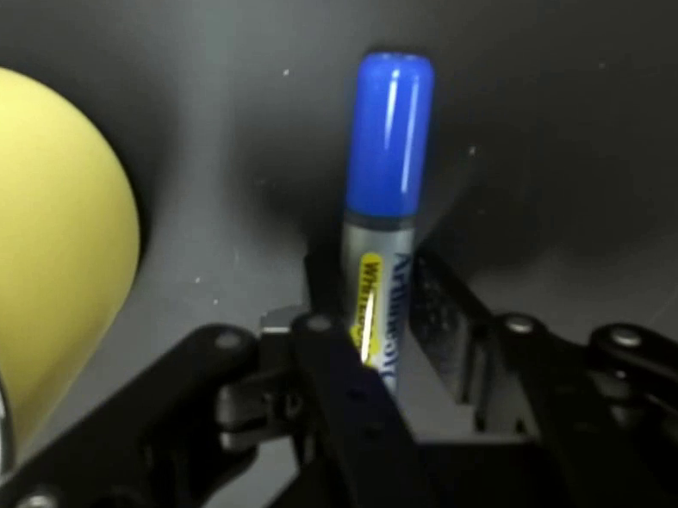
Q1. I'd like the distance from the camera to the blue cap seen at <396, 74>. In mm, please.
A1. ~141 mm.

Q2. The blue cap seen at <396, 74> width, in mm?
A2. ~17 mm.

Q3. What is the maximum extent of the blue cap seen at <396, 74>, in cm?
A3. ~4 cm.

